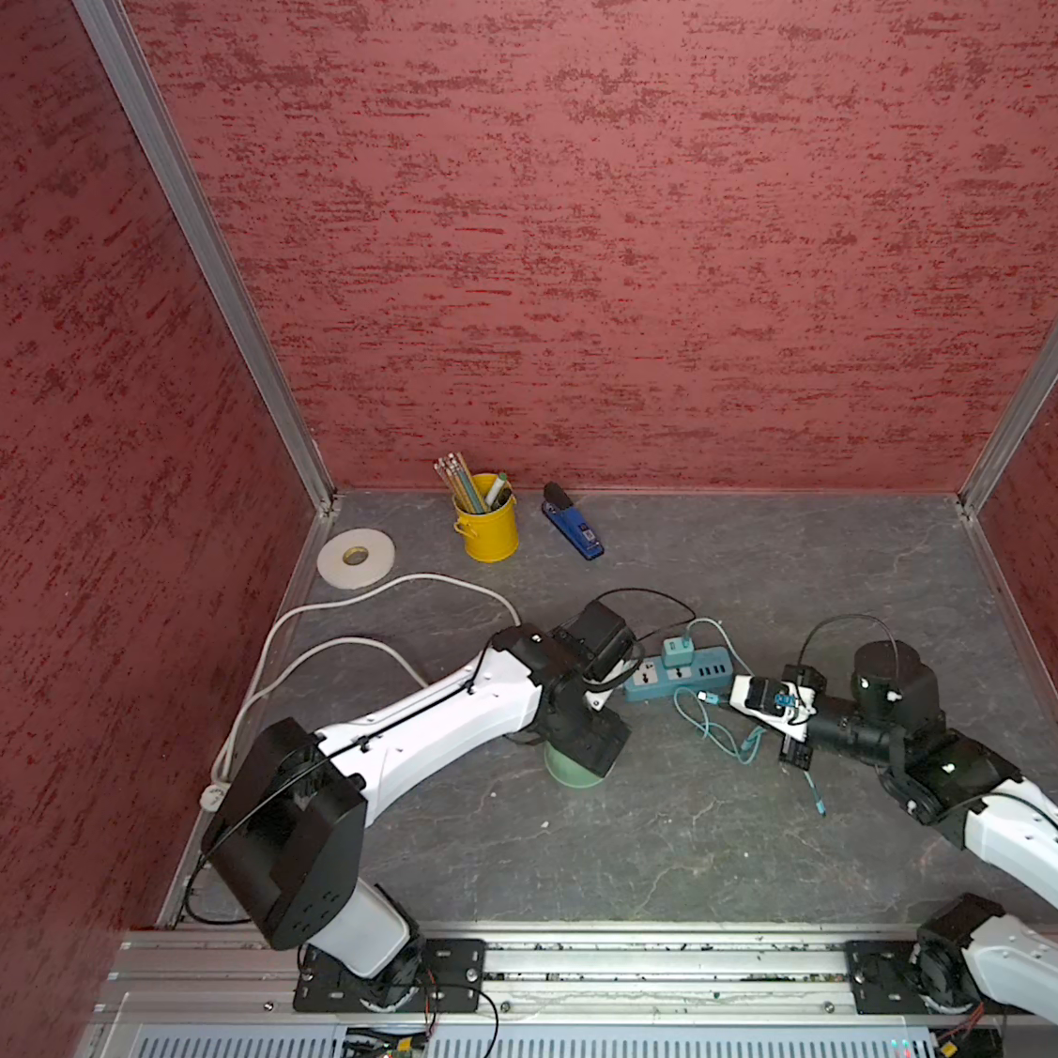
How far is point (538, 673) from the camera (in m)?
0.58
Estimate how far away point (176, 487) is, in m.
0.86
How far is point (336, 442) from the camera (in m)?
1.18
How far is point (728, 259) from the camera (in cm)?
91.6
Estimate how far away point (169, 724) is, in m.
0.85
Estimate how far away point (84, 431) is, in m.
0.71
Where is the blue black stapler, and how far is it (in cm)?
(556, 504), 117.6 cm
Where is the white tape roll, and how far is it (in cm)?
(349, 558), 113.1 cm
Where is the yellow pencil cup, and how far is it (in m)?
(490, 534), 1.077 m
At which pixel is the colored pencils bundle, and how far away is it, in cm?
(452, 467), 102.3 cm
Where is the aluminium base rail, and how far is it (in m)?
(505, 1029), 0.732 m
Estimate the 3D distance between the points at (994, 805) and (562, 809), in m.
0.51
